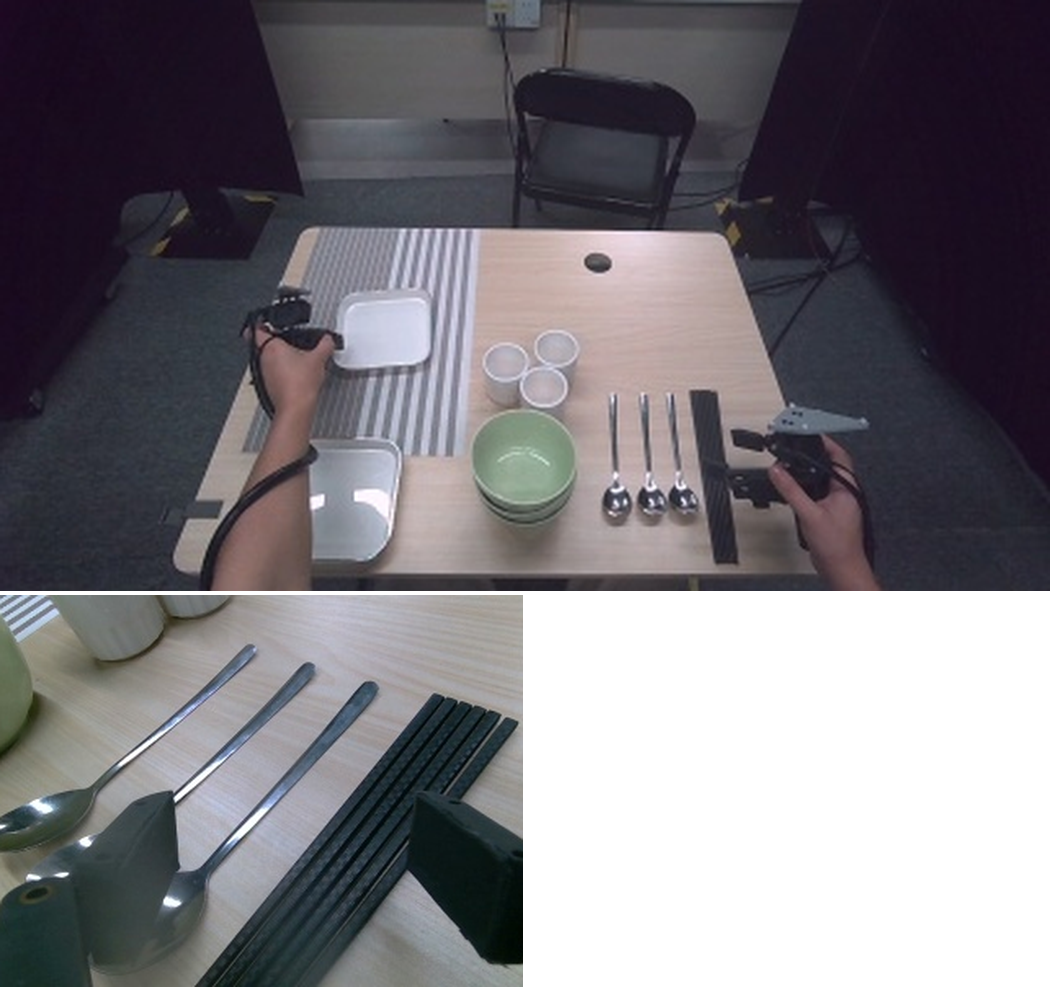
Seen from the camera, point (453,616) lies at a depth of 8.4 inches.
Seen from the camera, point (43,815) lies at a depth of 6.8 inches.
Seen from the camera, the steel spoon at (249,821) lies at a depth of 6.4 inches.
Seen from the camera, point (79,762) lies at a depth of 8.2 inches.
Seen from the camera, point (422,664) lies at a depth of 7.7 inches.
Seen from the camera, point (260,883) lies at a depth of 5.8 inches.
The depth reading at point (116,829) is 3.1 inches.
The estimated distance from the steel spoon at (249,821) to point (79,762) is 4.5 inches.
